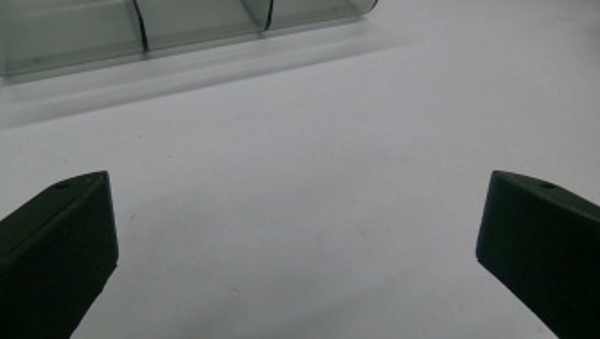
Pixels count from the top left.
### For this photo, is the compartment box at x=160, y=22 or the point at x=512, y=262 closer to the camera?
point at x=512, y=262

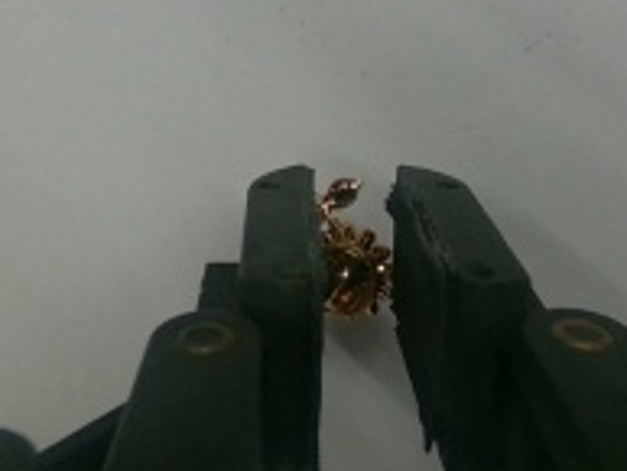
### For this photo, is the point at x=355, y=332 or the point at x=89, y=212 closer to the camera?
point at x=355, y=332

